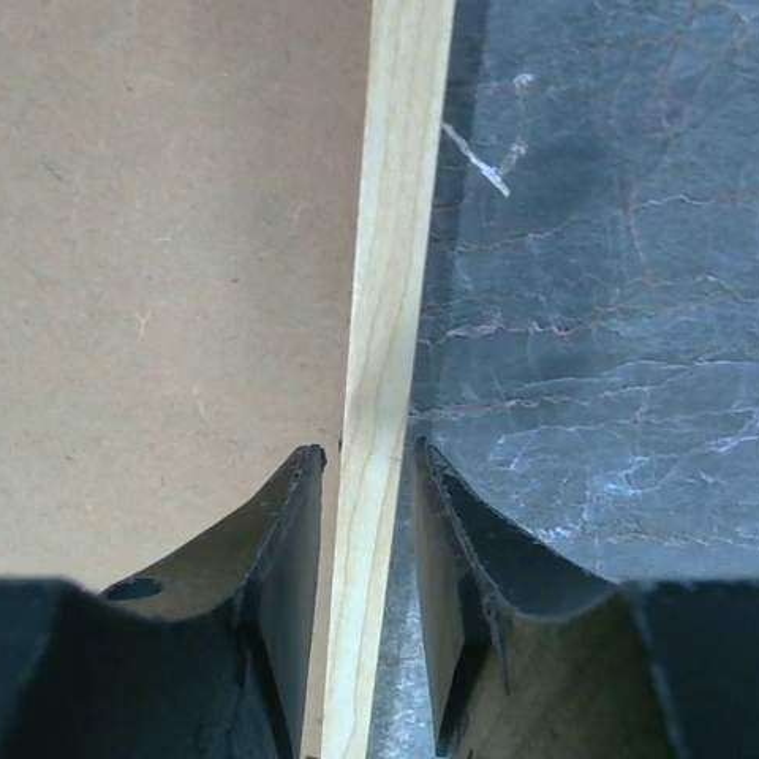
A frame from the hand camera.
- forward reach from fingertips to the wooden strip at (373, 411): 0.7 in
